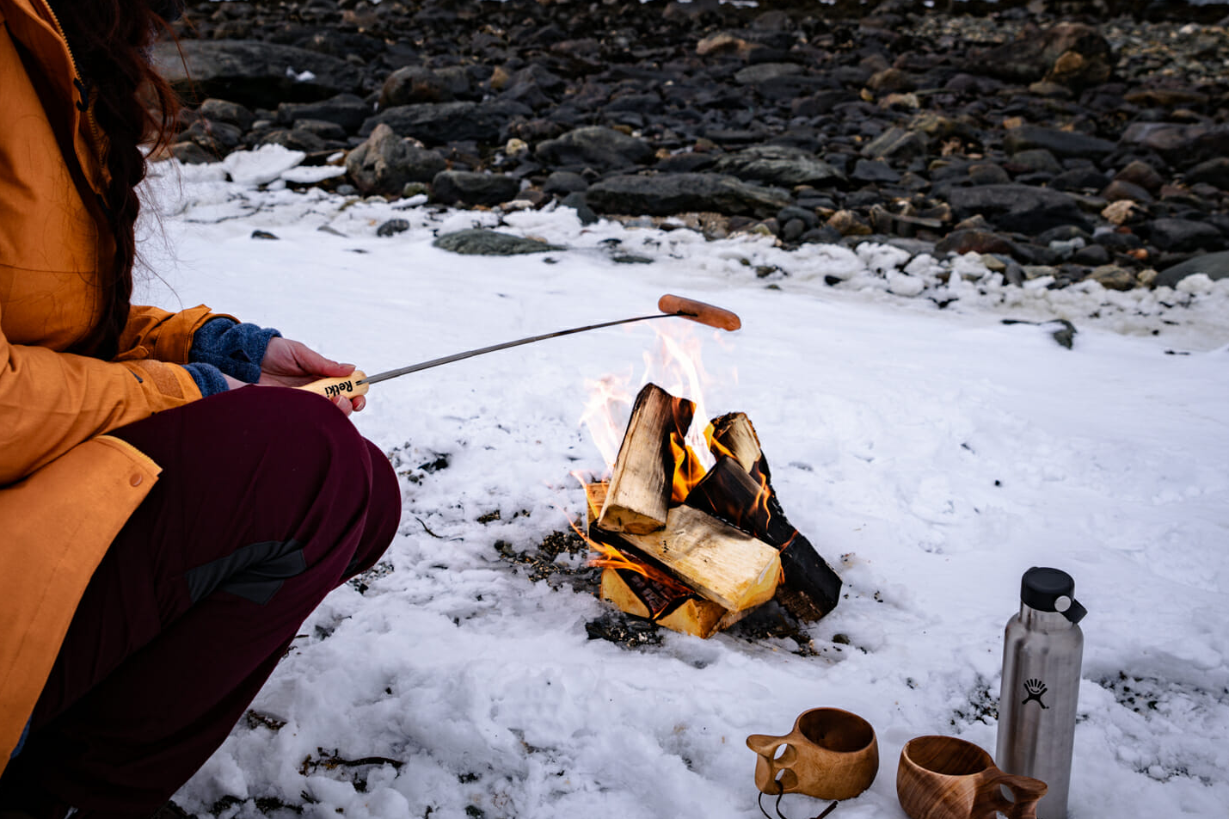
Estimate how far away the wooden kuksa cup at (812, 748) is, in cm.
201.4
